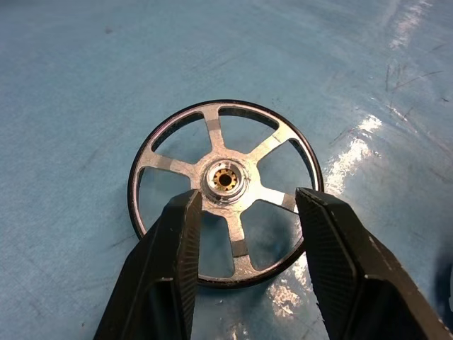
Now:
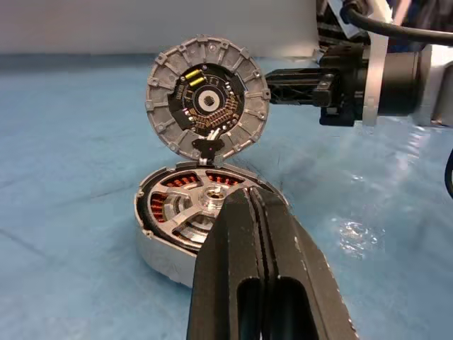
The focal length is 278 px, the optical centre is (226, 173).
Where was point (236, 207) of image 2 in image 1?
on the gripper
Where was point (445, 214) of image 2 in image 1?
out of view
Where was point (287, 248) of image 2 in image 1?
on the gripper
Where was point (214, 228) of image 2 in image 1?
on the gripper
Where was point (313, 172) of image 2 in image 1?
out of view
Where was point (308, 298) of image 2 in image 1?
on the gripper
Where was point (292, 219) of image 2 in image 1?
on the gripper
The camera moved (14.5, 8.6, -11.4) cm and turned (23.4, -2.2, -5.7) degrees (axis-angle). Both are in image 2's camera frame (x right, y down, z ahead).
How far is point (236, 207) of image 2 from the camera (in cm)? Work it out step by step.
In image 1: it moves with the camera, so can't triangulate
Depth ~ 8.2 cm
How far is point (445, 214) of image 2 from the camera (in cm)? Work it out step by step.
In image 1: out of view, so can't triangulate
Depth ~ 27.5 cm
